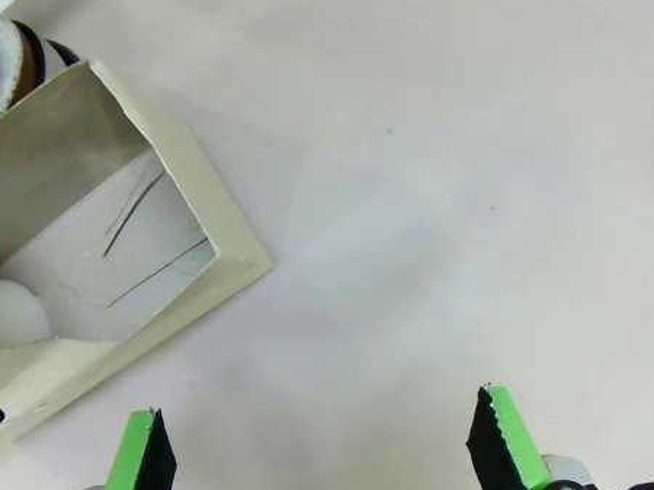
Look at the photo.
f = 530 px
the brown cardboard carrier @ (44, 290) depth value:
0.246 meters.
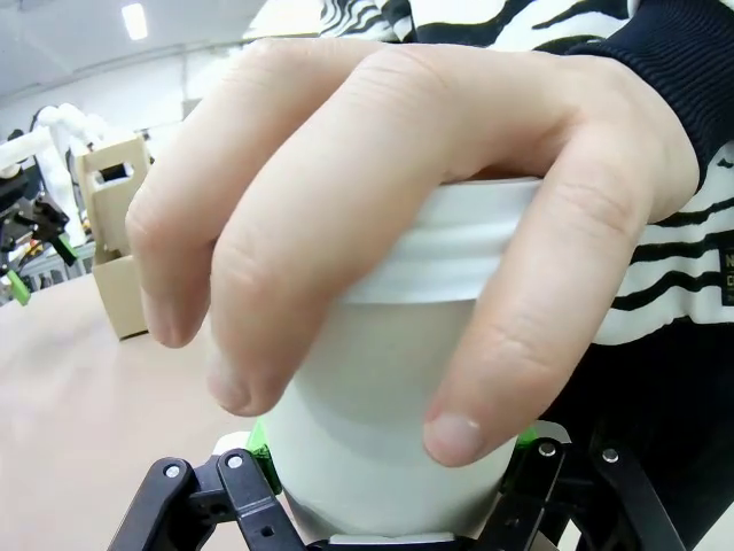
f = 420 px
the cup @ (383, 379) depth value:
0.077 meters.
